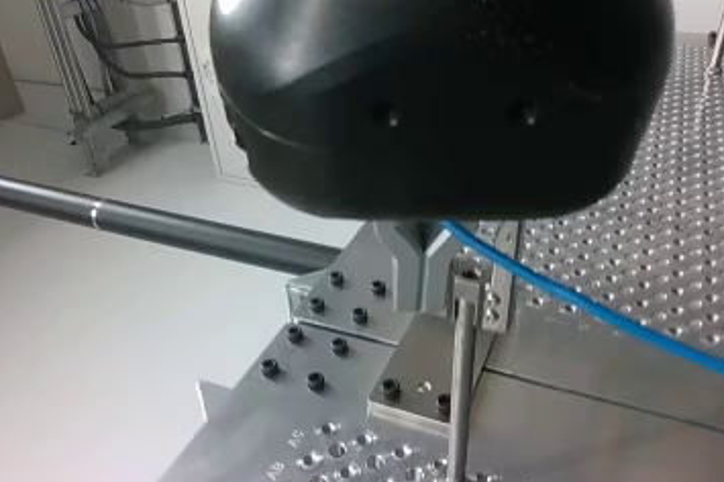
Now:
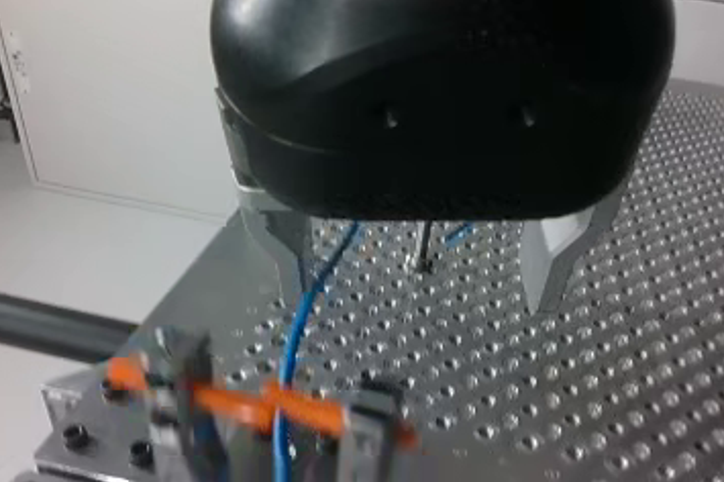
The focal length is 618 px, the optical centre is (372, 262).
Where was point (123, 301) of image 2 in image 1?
hidden
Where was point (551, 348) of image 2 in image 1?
[667, 265]
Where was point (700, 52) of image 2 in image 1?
out of view
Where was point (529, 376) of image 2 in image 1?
[645, 283]
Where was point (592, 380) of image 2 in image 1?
[700, 288]
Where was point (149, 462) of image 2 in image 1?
[365, 321]
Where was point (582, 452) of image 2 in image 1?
[684, 332]
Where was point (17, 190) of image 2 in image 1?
[205, 182]
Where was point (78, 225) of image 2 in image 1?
[255, 211]
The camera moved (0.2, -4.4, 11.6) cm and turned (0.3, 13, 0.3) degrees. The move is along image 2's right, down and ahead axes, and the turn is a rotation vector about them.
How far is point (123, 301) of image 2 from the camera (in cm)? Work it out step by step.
Same point in image 1: hidden, so can't triangulate
Depth ≈ 136.6 cm
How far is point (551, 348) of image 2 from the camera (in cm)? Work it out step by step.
Same point in image 1: (667, 265)
Lens distortion: small
With the camera's turn undone = (667, 265) rotated by (-0.3, -13, -0.3) degrees = (509, 267)
Shift in y = 267 - 348 = -81 px
Pixels from centre = 267 - 262 = 5 px
Depth = (focal length · move down - pixels from centre · move ahead) / shift = (618 · (-4.4) - 5 · 11.6) / (-81) = (-2719.2 - 58) / (-81) = -2777.2 / (-81) = 34.3 cm
